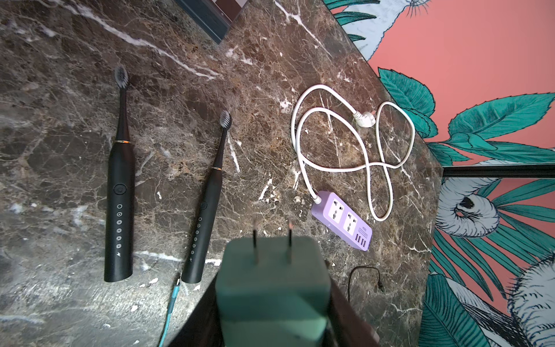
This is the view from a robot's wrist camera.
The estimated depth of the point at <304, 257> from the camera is 7.5 cm.
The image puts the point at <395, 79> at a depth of 54.4 cm.
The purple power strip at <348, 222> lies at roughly 38.4 cm from the camera.
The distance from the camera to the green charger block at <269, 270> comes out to 7.0 cm.
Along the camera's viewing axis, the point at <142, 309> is 22.8 cm out.
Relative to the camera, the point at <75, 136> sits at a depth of 20.2 cm.
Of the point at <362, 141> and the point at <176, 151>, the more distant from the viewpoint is the point at <362, 141>.
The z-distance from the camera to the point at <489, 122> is 55.2 cm.
